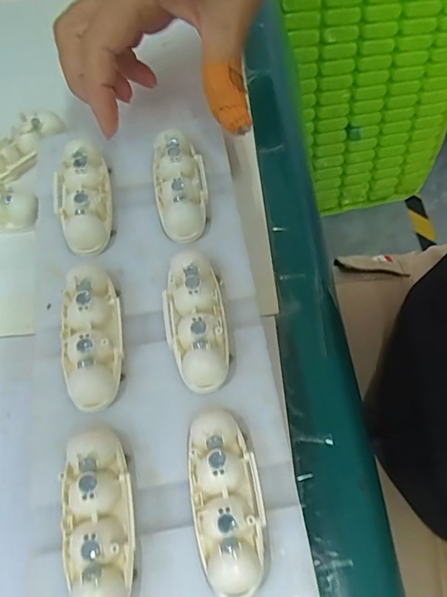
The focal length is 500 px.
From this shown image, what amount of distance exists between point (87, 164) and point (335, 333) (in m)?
0.15

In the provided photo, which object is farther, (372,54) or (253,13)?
(372,54)

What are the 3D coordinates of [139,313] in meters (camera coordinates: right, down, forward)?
(-0.038, 0.007, 0.226)

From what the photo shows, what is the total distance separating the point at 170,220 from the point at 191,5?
10.5 centimetres

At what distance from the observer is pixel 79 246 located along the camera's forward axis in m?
0.23

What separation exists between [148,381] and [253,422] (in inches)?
1.83

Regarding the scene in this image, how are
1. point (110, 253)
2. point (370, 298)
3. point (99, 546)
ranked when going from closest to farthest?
1. point (99, 546)
2. point (110, 253)
3. point (370, 298)

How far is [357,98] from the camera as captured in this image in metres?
1.04

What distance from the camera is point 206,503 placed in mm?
183

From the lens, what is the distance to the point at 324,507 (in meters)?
0.20

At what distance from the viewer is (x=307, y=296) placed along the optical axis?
24.8 centimetres

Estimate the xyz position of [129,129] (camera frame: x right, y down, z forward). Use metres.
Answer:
(-0.054, -0.097, 0.287)

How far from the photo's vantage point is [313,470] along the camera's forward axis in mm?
209

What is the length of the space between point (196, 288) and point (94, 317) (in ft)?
0.14

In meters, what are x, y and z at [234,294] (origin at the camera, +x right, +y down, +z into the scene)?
(0.005, -0.002, 0.229)

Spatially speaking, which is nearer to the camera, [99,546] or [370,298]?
[99,546]

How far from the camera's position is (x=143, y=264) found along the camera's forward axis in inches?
9.10

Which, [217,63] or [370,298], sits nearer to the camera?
[217,63]

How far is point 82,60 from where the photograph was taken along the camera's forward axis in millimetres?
250

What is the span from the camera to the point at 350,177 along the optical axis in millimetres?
1191

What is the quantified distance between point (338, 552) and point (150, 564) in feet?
0.24

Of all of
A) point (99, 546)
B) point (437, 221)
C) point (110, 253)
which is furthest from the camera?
point (437, 221)

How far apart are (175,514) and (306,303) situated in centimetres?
11.4
